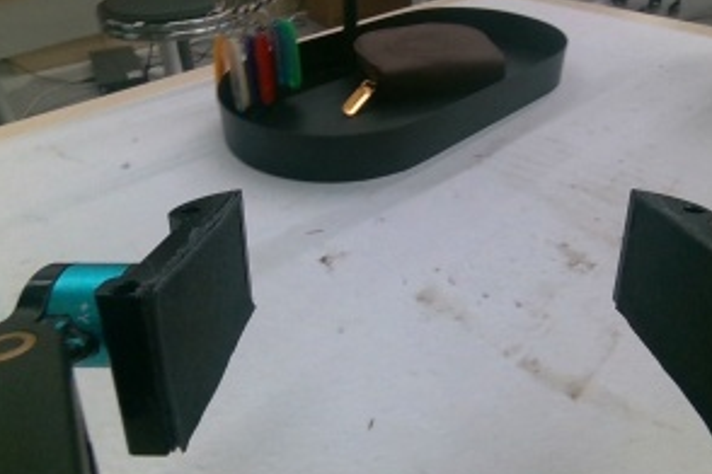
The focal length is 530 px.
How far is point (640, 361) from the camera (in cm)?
19.8
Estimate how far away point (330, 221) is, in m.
0.27
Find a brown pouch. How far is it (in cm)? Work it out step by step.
Position in the image: (432, 59)
Edges: (365, 72), (496, 48)
Span in the image = √((496 − 365)² + (72 − 48)²) = 133 px
Actual span ≈ 10.4 cm
Distance from the camera = focal length × actual span ÷ span in the image = 530 × 10.4 ÷ 133 = 41.4 cm
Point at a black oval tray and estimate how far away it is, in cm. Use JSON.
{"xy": [291, 139], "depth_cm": 28.4}
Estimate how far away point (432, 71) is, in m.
0.38
